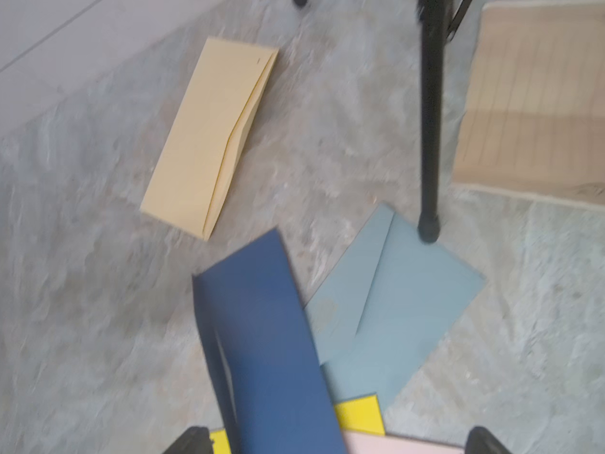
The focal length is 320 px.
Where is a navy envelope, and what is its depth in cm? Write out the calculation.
Location: (288, 449)
Opposite edges: (212, 384), (315, 352)
Span in the image = √((315 − 212)² + (384 − 352)²) = 108 px
Physical span ≈ 10.9 cm
Depth = focal length × physical span ÷ span in the image = 320 × 10.9 ÷ 108 = 32.3 cm
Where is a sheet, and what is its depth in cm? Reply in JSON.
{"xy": [554, 135], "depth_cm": 27.0}
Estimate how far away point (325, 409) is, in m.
0.293
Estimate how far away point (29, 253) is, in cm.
47.1
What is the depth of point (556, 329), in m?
0.250
